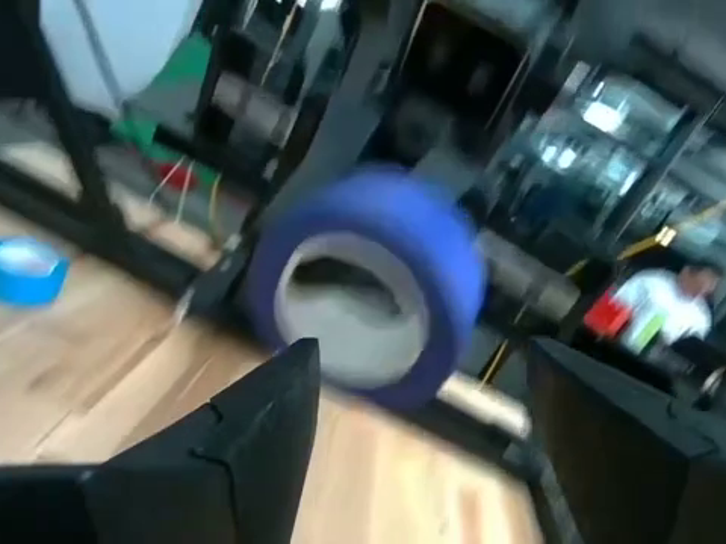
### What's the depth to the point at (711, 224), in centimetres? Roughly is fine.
It's 277 cm away.

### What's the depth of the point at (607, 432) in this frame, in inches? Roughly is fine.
It's 3 in away.

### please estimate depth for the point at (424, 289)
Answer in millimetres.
About 115 mm from the camera.

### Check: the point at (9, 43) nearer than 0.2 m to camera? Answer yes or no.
no

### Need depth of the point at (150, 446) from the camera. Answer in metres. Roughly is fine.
The point at (150, 446) sits about 0.06 m away.

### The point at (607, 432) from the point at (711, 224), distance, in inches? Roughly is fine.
Roughly 133 in.

